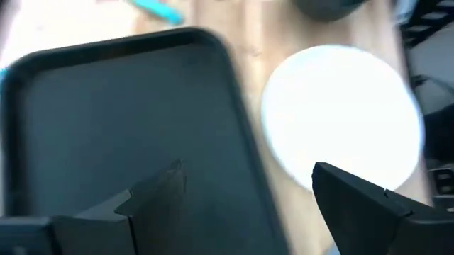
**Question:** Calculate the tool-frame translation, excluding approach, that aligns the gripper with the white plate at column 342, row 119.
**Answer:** It's 205 millimetres to the right and 74 millimetres down in the gripper's frame.

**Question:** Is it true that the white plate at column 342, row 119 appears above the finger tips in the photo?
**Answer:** Yes.

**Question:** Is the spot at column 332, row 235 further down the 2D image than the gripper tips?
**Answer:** Yes.

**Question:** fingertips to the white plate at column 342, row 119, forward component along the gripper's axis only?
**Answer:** Roughly 320 millimetres.

